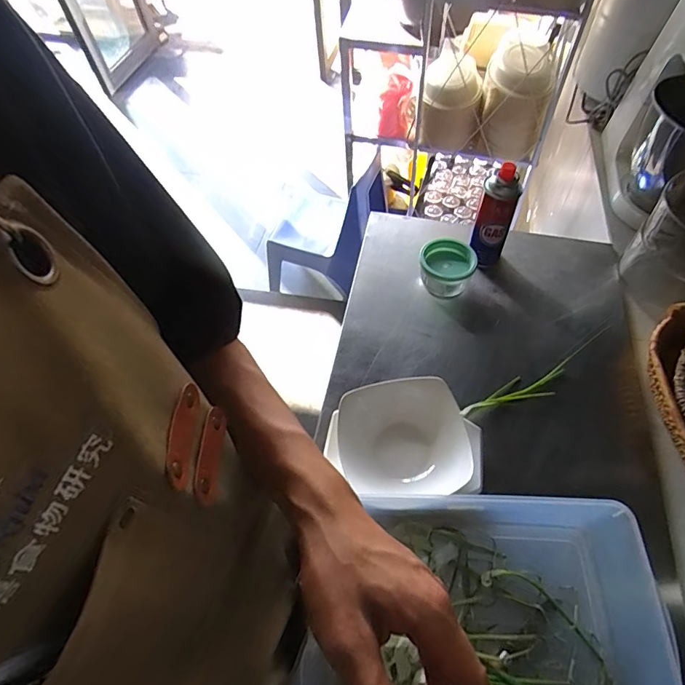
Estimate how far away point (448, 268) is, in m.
0.75
